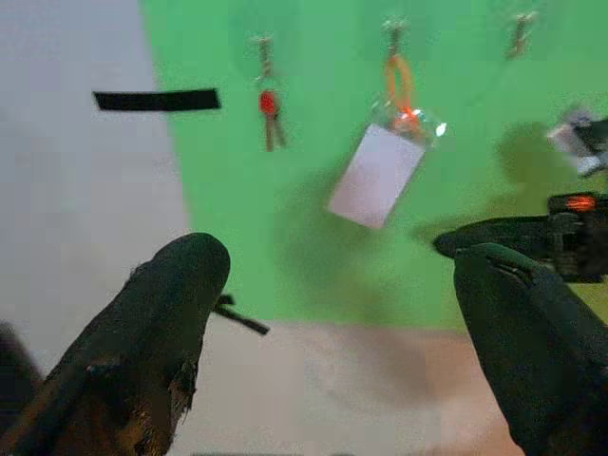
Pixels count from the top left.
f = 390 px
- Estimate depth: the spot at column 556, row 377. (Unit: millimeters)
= 64
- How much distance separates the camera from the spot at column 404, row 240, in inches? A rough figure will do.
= 15
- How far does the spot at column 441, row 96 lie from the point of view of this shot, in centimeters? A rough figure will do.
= 30
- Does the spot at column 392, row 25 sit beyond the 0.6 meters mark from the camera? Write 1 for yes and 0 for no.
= 0
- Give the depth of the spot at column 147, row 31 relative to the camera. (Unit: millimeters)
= 301
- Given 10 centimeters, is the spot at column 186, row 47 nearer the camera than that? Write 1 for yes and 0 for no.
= 0
